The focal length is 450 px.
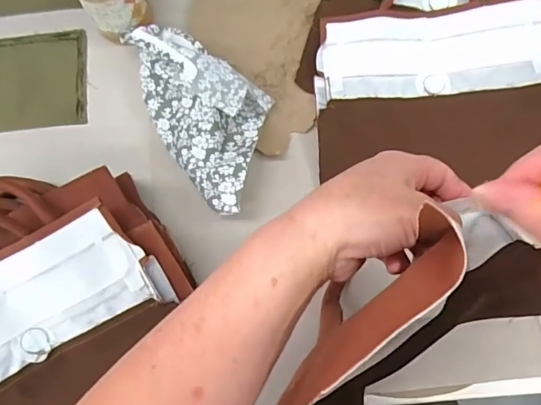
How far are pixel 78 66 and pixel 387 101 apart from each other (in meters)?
0.345

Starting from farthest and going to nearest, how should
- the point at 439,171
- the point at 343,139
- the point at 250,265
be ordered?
the point at 343,139 > the point at 439,171 > the point at 250,265

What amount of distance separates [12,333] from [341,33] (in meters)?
0.438

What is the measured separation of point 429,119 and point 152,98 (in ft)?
0.952

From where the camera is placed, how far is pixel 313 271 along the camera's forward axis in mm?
240

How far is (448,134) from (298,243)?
30.4cm

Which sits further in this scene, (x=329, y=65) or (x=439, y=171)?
(x=329, y=65)

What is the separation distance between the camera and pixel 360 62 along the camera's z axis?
48.0cm

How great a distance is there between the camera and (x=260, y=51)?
493 mm

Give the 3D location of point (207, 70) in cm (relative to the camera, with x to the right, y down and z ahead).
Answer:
(-6.3, -13.0, 43.9)

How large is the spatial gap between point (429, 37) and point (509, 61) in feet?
0.278

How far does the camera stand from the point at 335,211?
0.235 m

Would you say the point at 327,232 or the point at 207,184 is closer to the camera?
the point at 327,232

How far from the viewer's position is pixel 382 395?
423mm

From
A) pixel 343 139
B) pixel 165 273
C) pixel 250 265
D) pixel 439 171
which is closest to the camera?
pixel 250 265

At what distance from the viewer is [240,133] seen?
0.455 meters

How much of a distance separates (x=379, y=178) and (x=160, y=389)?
0.517ft

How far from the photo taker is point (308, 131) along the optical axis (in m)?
0.476

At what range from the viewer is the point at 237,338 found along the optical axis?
222mm

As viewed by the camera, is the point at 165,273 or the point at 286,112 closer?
the point at 165,273

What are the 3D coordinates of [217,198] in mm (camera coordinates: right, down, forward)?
(-50, -4, 425)

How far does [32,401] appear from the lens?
40.0 cm

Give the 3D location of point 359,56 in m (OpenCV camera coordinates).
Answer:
(0.096, -0.158, 0.480)
